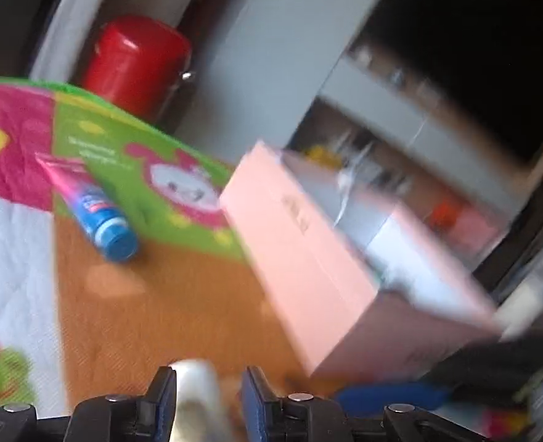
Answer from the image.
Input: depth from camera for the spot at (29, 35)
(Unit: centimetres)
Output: Close to 98.1 cm.
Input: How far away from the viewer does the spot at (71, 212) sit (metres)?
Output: Approximately 0.269 m.
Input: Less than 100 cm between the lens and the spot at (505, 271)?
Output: no
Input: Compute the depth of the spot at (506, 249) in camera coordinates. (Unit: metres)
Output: 2.927 m from the camera.
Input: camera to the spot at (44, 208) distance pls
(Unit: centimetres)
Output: Roughly 25.7 cm from the viewpoint.
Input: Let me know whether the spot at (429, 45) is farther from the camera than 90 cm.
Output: yes
